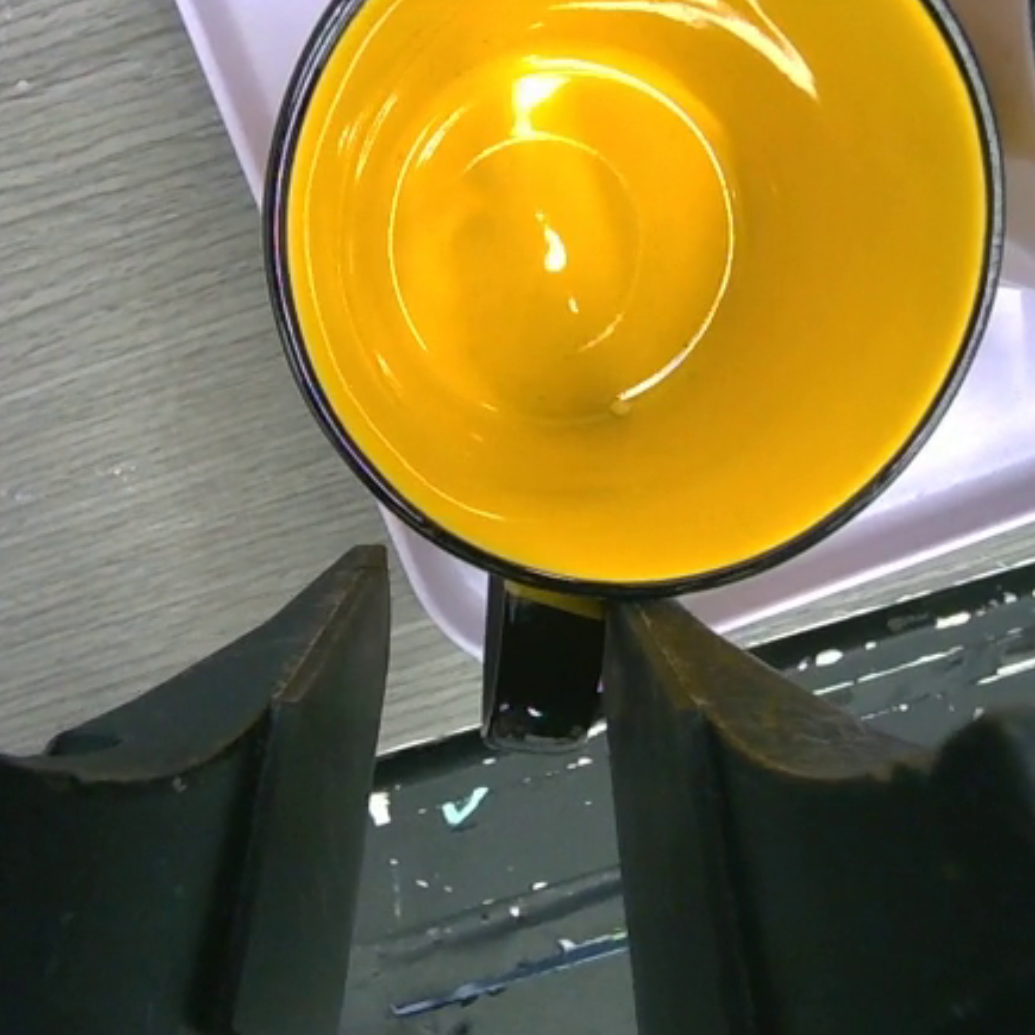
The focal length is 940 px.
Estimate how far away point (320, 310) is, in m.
0.11
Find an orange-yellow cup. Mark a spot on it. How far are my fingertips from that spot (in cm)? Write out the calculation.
Where the fingertips would meet: at (488, 574), depth ≈ 14.9 cm
Orange-yellow cup: at (636, 220), depth ≈ 13.0 cm
Forward = object depth - fingertip depth = 13.0 - 14.9 = -1.9 cm
Right of the fingertips ≈ 2.1 cm
Down from the fingertips ≈ -5.1 cm
Straight-line distance = sqrt(forward^2 + right^2 + down^2) = sqrt((-1.9)^2 + 2.1^2 + (-5.1)^2) = 5.8 cm
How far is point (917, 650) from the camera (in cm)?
22.2
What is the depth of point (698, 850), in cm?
7.2
